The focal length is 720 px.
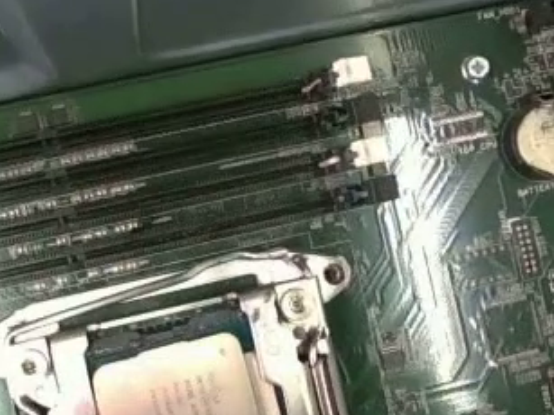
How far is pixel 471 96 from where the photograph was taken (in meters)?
0.206

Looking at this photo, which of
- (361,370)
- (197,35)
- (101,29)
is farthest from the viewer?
(361,370)

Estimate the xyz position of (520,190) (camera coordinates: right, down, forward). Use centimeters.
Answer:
(6.8, -0.5, 20.7)

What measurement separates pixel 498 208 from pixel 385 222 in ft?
0.108

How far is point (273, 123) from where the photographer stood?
0.193 meters

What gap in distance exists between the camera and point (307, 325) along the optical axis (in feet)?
0.621

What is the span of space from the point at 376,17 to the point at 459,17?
2.7cm

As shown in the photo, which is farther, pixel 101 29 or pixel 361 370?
pixel 361 370

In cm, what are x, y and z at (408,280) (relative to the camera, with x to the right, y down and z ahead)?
(3.6, 2.0, 20.0)

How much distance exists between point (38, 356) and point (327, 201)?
8.6cm

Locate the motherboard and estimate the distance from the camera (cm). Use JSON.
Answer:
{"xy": [506, 311], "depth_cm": 20.4}

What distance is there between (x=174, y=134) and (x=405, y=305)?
0.258ft

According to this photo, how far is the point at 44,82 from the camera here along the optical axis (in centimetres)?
18.2

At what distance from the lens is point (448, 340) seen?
0.660ft

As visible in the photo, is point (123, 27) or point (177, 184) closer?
point (123, 27)

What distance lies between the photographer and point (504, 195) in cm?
20.6

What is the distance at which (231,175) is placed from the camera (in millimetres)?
191

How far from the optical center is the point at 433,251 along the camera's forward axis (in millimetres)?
202
